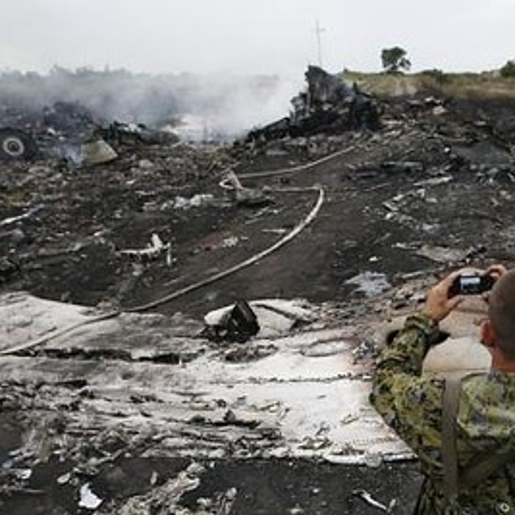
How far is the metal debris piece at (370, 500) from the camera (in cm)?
362.1
